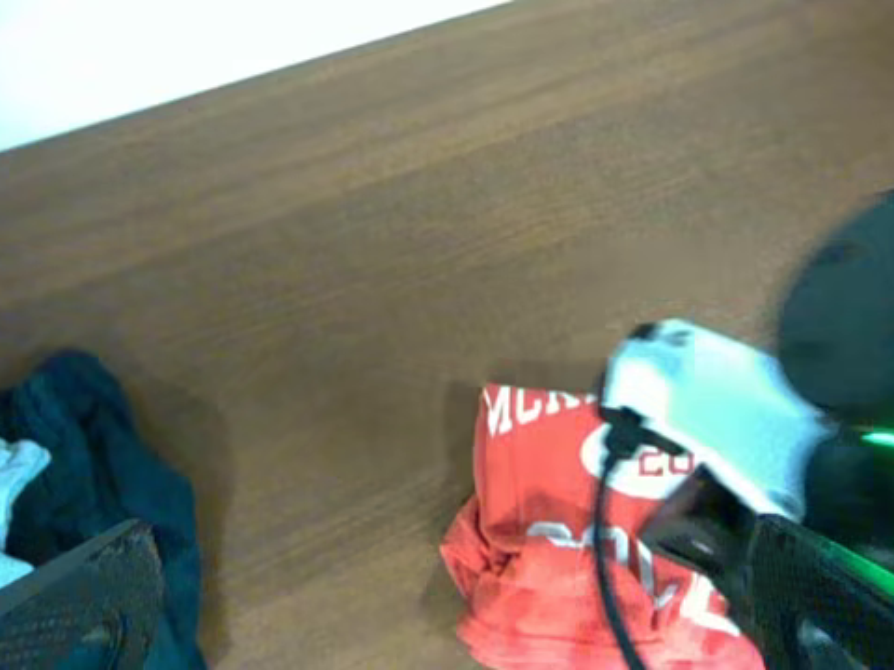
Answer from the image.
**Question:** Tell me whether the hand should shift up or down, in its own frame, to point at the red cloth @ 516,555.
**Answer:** Down

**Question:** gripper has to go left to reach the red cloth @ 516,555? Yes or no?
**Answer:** No

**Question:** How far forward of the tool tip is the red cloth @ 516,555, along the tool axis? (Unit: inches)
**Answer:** Around 8.3 in

